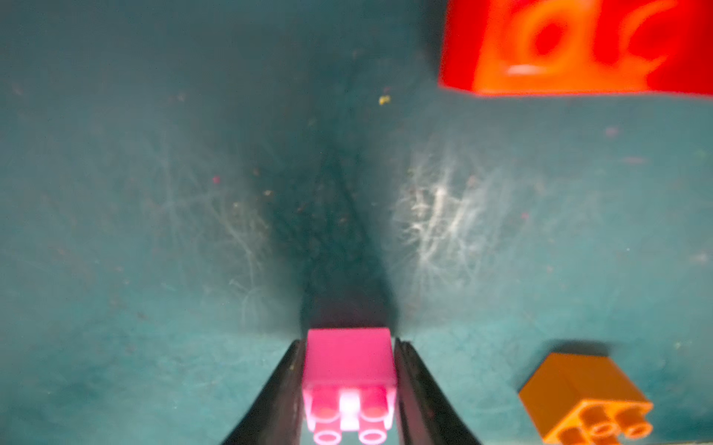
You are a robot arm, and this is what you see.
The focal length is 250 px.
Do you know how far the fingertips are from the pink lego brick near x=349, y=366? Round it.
1 centimeter.
